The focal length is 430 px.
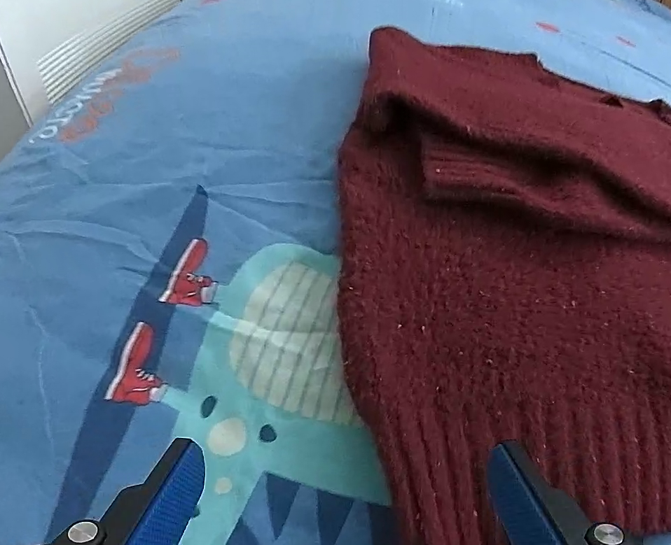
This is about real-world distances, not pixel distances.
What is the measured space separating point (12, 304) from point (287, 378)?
21.4cm

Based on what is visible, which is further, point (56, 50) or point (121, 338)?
point (56, 50)

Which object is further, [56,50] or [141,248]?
[56,50]

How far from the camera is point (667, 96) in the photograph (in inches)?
18.93

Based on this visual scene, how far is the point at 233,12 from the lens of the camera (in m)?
0.545

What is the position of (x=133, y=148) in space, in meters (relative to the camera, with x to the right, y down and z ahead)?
(-0.176, -0.113, 0.340)

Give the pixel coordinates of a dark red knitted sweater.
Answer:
(584, 290)

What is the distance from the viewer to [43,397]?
0.203m

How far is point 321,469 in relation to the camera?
180 mm

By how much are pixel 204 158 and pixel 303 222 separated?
113 mm

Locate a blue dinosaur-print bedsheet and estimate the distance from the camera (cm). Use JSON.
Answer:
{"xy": [172, 150], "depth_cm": 33.3}

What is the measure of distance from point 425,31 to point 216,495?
559mm

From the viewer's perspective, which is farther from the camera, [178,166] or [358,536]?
[178,166]

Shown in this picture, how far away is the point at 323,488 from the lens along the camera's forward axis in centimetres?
17.4

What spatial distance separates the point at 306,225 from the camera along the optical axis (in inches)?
10.76

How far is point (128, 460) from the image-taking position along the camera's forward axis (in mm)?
179

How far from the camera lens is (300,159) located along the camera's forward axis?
31.6 cm

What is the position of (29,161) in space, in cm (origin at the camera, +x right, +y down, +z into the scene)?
(-30.3, -12.0, 34.2)

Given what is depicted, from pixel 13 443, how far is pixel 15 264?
0.488 feet
